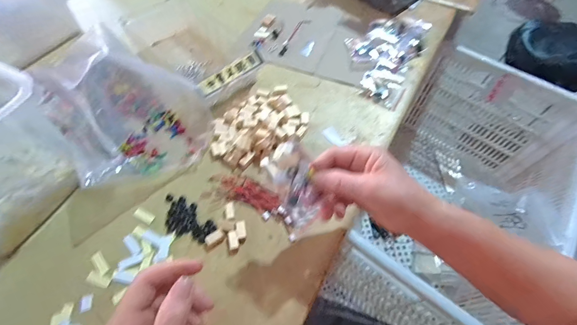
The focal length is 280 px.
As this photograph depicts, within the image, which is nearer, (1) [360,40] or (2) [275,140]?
(2) [275,140]

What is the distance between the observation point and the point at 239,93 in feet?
1.55

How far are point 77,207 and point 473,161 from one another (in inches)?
39.86

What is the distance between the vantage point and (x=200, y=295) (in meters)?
0.24

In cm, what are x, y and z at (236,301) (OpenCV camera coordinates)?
(-5.8, 15.6, 31.7)

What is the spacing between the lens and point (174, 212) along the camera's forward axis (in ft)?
1.21

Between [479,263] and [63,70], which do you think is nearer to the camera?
[479,263]

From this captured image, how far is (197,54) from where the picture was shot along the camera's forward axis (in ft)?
1.85

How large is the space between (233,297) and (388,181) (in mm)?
213

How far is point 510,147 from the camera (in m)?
0.81

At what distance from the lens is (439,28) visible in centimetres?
59.6

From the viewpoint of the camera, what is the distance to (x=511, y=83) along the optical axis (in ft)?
2.29

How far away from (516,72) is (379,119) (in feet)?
1.55

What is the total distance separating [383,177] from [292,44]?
39.5 cm

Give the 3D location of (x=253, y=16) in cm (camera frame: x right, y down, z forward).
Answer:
(-7.3, -30.7, 59.6)

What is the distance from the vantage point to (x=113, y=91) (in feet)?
1.53

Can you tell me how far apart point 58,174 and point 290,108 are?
1.084ft

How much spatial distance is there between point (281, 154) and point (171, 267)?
14.0 centimetres

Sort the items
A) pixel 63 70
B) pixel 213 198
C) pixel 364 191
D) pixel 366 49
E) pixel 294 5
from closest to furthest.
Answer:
pixel 364 191, pixel 213 198, pixel 63 70, pixel 366 49, pixel 294 5

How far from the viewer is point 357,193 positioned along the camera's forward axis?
261mm

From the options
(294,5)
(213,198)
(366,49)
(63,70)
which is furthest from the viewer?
(294,5)

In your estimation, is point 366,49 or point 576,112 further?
point 576,112

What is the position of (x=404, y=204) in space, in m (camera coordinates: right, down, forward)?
(0.104, 0.038, 0.254)
